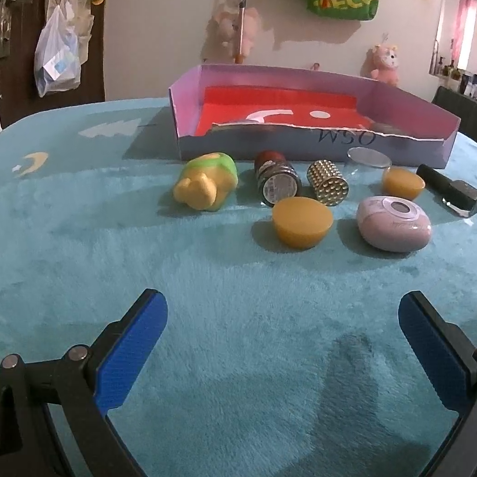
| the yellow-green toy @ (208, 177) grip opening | 34 mm |
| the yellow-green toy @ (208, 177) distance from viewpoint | 173 mm |
